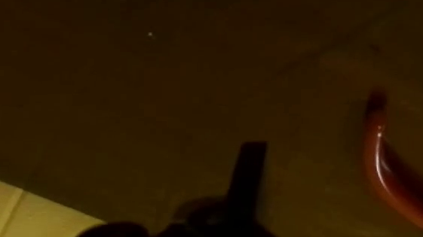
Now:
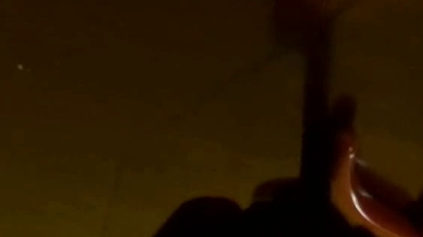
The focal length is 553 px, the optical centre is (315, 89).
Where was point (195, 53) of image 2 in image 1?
[271, 38]
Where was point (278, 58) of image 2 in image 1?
[334, 48]
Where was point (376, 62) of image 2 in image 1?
[410, 59]
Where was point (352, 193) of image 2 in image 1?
[378, 170]
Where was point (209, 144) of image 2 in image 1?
[268, 119]
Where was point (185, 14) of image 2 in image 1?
[269, 5]
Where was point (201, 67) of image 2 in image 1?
[273, 50]
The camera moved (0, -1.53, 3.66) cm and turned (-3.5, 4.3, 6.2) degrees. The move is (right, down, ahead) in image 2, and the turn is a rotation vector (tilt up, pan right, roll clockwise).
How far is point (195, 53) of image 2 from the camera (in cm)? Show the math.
Match in image 1: (271, 38)
Lens distortion: small
With the camera's turn undone = (271, 38) rotated by (3.5, -4.3, -6.2) degrees = (221, 11)
Parallax in y = 11 − 53 = -42 px
Pixels from centre = 11 − 89 = -78 px
Depth = (focal length × move down − pixels from centre × move ahead) ÷ parallax = (553 × (-1.53) − (-78) × 3.66) ÷ (-42) = (-846.09 − (-285.48)) ÷ (-42) = -560.61 ÷ (-42) = 13.3 cm
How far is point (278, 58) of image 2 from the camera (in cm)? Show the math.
Match in image 1: (334, 48)
Lens distortion: small
With the camera's turn undone = (334, 48) rotated by (3.5, -4.3, -6.2) degrees = (286, 14)
Parallax in y = 14 − 58 = -44 px
Pixels from centre = 14 − 89 = -75 px
Depth = (focal length × move down − pixels from centre × move ahead) ÷ parallax = (553 × (-1.53) − (-75) × 3.66) ÷ (-44) = (-846.09 − (-274.5)) ÷ (-44) = -571.59 ÷ (-44) = 13.0 cm
